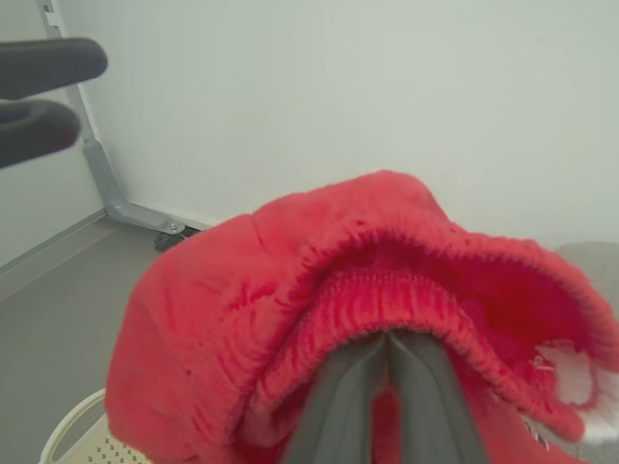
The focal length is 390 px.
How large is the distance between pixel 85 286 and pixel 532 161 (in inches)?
36.97

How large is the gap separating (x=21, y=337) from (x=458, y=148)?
87.6 cm

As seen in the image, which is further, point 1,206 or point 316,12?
point 1,206

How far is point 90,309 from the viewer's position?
879 millimetres

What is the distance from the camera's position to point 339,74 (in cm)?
65.4

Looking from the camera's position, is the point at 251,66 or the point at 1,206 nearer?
the point at 251,66

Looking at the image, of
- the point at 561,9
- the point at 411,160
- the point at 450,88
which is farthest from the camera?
the point at 411,160

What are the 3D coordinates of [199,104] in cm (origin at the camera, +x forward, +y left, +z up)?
(82.5, 21.2, 25.0)

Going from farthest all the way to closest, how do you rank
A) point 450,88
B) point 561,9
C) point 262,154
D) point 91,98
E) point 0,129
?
point 91,98 → point 262,154 → point 450,88 → point 561,9 → point 0,129

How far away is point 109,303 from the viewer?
892 mm

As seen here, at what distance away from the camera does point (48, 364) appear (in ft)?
2.514

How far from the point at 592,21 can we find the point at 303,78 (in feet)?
1.448

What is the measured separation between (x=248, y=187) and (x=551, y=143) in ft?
1.981

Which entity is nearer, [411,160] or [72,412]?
[72,412]

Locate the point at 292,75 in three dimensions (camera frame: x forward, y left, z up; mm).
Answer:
(698, 29, 269)

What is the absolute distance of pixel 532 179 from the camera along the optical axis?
0.588 meters

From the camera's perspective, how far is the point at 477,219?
2.210 ft

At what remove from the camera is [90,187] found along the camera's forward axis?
1.020m

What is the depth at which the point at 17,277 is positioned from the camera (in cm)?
92.6

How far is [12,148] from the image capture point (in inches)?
5.15

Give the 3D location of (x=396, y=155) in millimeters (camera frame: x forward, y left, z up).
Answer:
(683, -152, 136)

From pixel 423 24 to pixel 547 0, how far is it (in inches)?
6.57

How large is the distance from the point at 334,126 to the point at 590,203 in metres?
0.452
